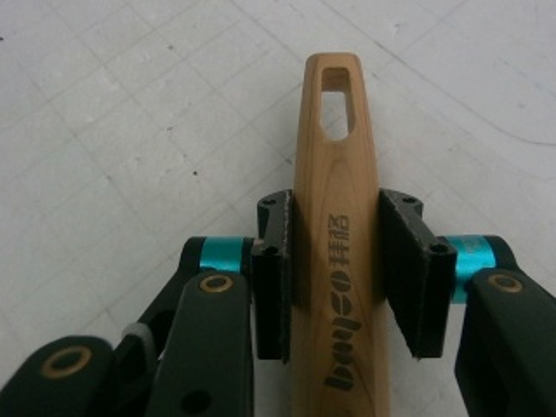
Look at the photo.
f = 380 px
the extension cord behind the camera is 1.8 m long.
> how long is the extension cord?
the extension cord is 1.8 m long.
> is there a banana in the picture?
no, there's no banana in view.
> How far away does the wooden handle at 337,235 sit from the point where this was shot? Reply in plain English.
3.2 inches, roughly.
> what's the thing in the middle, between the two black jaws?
a wooden handle
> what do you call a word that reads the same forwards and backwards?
a palindrome
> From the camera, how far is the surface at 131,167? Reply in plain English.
Approximately 5.1 inches.
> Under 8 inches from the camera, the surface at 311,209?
yep
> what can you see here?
a wooden handle with dark lettering, a black gripper with teal parts, and a pale surface with faint lines.
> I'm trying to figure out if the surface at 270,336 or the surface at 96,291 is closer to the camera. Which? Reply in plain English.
The surface at 270,336 is closer to the camera.
